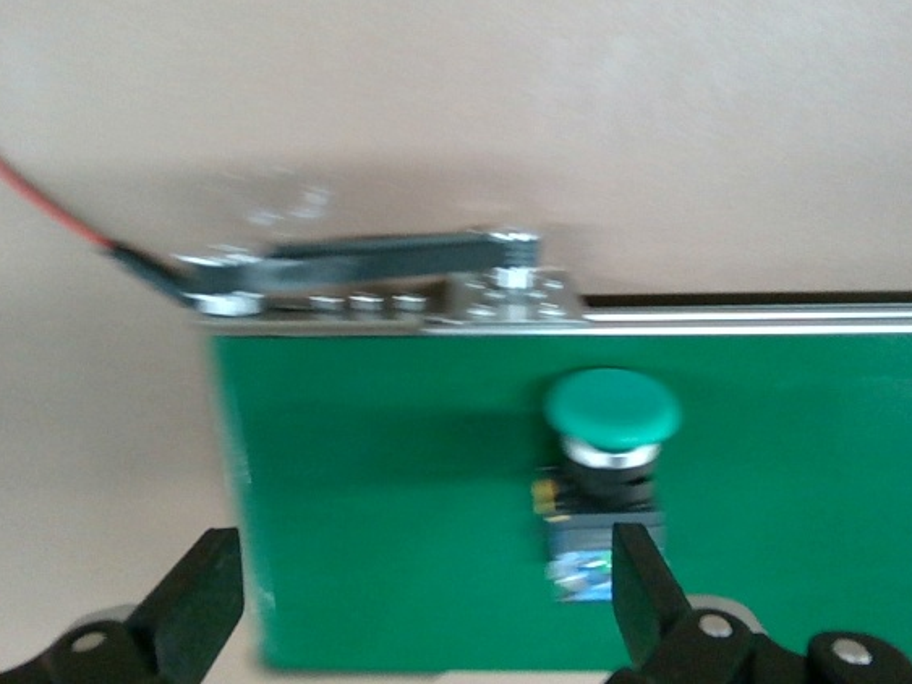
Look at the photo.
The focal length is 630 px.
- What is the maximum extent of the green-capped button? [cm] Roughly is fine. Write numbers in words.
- five centimetres
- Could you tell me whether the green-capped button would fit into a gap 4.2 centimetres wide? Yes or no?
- yes
